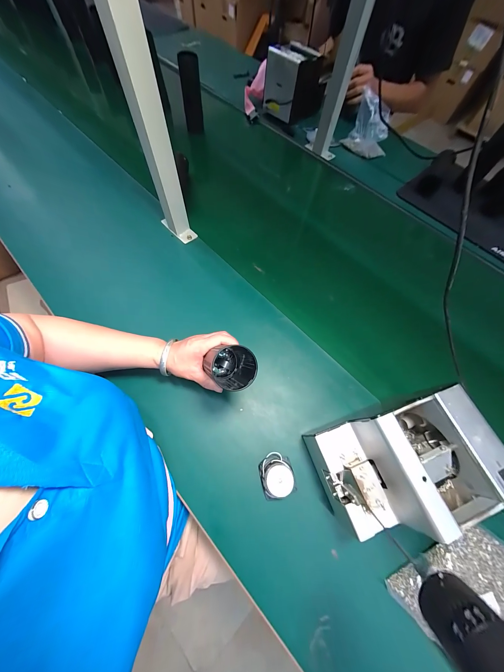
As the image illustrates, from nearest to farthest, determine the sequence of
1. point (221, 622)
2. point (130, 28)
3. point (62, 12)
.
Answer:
point (130, 28)
point (221, 622)
point (62, 12)

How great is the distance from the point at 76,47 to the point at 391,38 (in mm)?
1354

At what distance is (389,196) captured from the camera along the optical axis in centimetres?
67.9

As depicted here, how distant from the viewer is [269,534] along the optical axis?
330 millimetres

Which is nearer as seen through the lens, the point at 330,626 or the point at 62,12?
the point at 330,626

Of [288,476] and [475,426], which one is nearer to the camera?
[475,426]

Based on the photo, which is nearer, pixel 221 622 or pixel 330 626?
pixel 330 626

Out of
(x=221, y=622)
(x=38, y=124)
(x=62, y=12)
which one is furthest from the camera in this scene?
(x=62, y=12)

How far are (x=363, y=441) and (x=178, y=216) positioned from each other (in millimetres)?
572

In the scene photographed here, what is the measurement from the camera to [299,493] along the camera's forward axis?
0.348m

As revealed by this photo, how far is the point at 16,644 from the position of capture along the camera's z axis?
0.122 m

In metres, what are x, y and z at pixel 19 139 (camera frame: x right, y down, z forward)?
(-0.706, -0.594, 0.684)

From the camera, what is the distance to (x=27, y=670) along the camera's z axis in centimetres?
12.0

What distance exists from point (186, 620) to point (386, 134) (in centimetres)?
178.5

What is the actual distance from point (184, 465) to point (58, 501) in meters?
0.211

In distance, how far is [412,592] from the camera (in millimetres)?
292

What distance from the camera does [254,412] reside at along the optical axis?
398mm

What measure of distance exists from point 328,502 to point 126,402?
32.9cm

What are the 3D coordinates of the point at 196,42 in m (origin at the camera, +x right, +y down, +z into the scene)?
(-0.260, -1.375, 1.055)

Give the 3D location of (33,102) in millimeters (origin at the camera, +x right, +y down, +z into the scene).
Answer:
(-731, -784, 756)

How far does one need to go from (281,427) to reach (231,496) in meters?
0.128

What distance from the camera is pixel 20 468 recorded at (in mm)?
140

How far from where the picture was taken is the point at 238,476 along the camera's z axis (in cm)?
35.6
